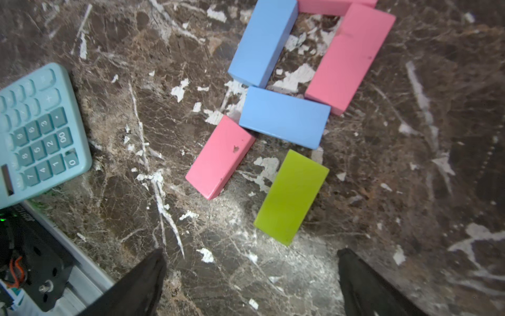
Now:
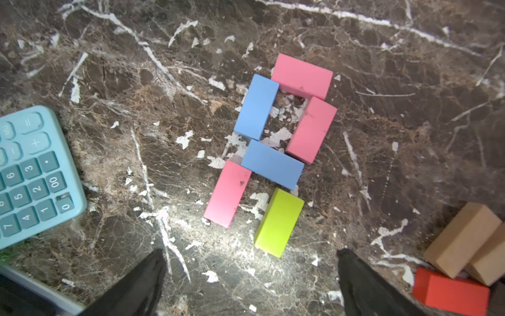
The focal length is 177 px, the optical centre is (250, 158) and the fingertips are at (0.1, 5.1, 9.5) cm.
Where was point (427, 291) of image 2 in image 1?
out of view
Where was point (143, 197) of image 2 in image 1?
[139, 157]
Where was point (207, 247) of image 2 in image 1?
[202, 220]
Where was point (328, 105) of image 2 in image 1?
[381, 14]
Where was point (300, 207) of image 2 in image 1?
[321, 180]
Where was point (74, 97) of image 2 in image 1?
[82, 53]
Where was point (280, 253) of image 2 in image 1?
[290, 241]
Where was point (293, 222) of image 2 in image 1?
[309, 200]
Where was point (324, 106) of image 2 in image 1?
[372, 16]
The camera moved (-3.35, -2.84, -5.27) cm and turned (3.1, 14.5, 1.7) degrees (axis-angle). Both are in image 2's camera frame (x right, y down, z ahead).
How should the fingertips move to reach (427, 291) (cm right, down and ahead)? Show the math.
Same point in image 1: out of view, so can't triangulate
Depth ≈ 17.9 cm
Right of the camera ≈ 18.0 cm
Down from the camera ≈ 12.6 cm
From the fingertips = (right, down, depth) − fingertips = (18.0, 12.6, 17.9) − (0.1, 5.1, 9.5) = (17.9, 7.5, 8.4) cm
Between the fingers? no
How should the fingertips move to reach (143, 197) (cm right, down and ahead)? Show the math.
Same point in image 1: (139, 157)
Lens distortion: small
With the camera's turn undone = (139, 157) rotated by (-3.1, -14.5, -1.7) degrees = (63, 172)
Parallax in x = 63 − 143 = -80 px
Pixels from centre = 63 − 250 = -187 px
Depth = (focal length × move right − pixels from centre × move ahead) / parallax = (177 × (-3.35) − (-187) × (-5.27)) / (-80) = (-592.95 − 985.49) / (-80) = -1578.44 / (-80) = 19.7 cm
Right of the camera ≈ -11.9 cm
Down from the camera ≈ 4.0 cm
From the fingertips = (right, down, depth) − fingertips = (-11.9, 4.0, 19.7) − (0.1, 5.1, 9.5) = (-12.0, -1.1, 10.2) cm
Between the fingers? no
